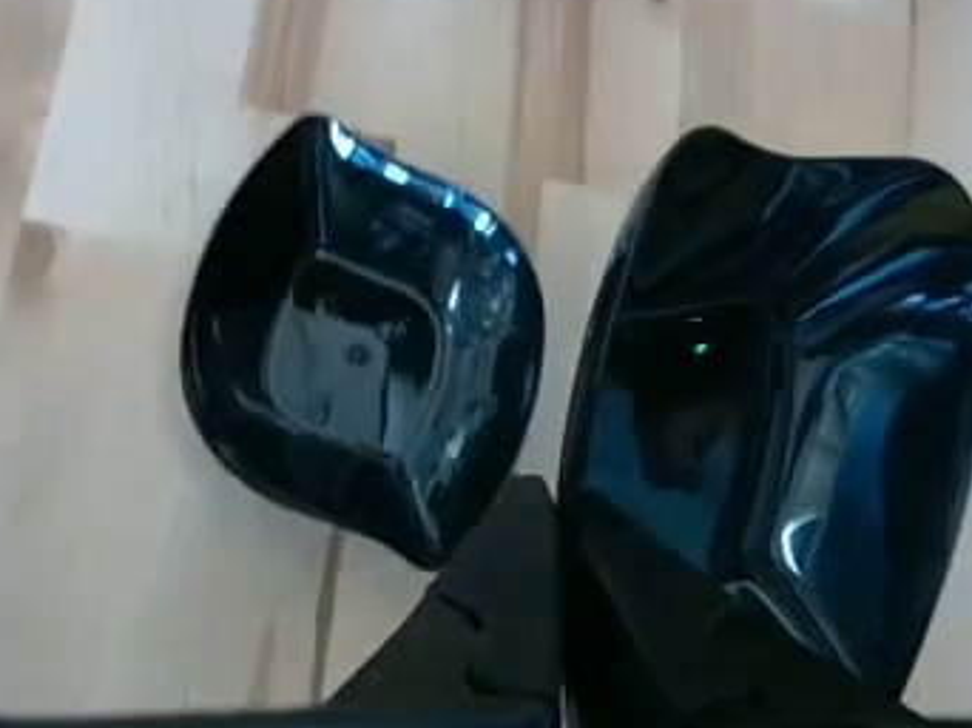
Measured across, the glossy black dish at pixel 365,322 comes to 83 mm.
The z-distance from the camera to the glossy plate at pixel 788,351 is 122 mm.
